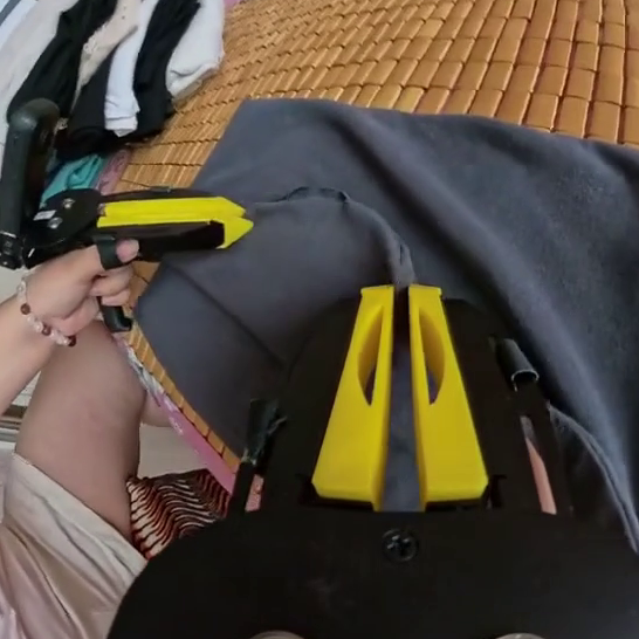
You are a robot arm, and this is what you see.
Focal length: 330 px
Checking: how far is pixel column 460, row 575 from my camera right now (centimetres)? 4.0
Checking: how far is pixel column 330, row 488 from my camera right now (centimetres)? 6.2
Checking: how far is pixel column 244, row 69 from my camera right now (centimetres)? 46.3
Checking: how far is pixel column 501, row 41 from my camera right now (centimetres)? 21.1
Checking: how far is pixel column 439, row 433 from my camera right now (centimetres)? 6.7
